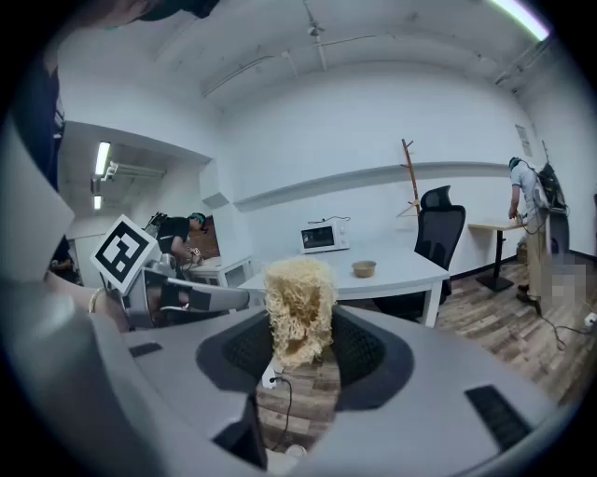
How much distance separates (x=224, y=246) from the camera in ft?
6.241

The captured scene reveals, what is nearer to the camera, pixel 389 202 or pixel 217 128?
pixel 389 202

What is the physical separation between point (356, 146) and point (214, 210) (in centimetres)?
207.5

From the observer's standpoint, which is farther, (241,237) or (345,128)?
(241,237)

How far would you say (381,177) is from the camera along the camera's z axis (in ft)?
4.645

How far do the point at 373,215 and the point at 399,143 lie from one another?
0.880m

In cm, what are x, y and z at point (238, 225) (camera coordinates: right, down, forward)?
(-88.0, -14.8, 186.1)

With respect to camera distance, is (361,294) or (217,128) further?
(217,128)

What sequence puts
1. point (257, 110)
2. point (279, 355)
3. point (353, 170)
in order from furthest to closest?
point (257, 110) > point (353, 170) > point (279, 355)

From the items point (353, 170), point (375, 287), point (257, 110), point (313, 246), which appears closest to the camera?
point (375, 287)

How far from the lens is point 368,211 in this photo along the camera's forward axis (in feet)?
4.936

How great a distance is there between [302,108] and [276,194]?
3.854 feet

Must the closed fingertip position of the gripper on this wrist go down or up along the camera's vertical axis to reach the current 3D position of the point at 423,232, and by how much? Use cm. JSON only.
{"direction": "up", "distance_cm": 8.7}

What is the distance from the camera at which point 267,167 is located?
5.305 ft

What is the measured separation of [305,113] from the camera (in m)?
1.413

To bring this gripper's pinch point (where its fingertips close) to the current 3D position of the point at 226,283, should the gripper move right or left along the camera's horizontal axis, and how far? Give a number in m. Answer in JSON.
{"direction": "left", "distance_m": 0.754}

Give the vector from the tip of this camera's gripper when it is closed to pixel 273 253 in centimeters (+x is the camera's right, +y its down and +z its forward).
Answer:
(-37.0, 18.3, 177.3)

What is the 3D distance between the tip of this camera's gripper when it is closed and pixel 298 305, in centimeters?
1.2

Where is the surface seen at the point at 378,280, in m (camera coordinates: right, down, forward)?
(0.318, 0.185, 0.529)

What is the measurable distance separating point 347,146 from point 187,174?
2.734m

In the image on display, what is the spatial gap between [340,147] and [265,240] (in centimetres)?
148.1

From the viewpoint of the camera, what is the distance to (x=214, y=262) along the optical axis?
64.24 inches

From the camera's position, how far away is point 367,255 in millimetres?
877

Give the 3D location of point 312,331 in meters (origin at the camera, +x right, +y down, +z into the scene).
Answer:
(0.008, 0.071, 0.094)

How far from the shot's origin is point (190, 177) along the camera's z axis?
2070mm

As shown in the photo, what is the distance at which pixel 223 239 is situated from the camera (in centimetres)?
189.3

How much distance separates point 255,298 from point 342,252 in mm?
712
